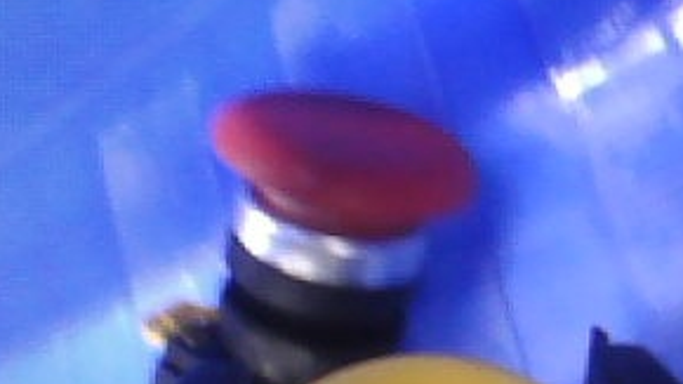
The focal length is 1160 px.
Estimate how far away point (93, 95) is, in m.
0.244
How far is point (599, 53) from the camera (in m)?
0.171
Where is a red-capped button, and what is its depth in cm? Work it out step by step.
Location: (340, 163)
Endpoints: (214, 143), (474, 187)
Size in the image = sqrt((474 - 214)^2 + (187 - 143)^2) = 264 px
Physical size: about 3.8 cm
Distance from the camera = focal length * physical size / size in the image = 1160 * 3.8 / 264 = 16.7 cm
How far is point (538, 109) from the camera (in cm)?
17.7
